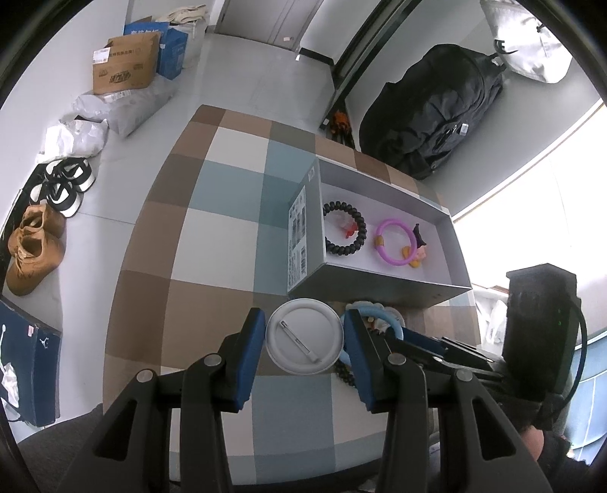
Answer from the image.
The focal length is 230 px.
Query: closest to cam between point (368, 367) and the round white pin badge?
Result: point (368, 367)
Query: Point to the black bag.
Result: (436, 113)
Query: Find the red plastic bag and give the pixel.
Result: red plastic bag not found
Query: Which sits further from the lens, point (302, 126) or point (394, 267)?
Result: point (302, 126)
Query: need distance point (356, 455) to point (252, 372)
I need it in cm. A rough figure will do.
Result: roughly 15 centimetres
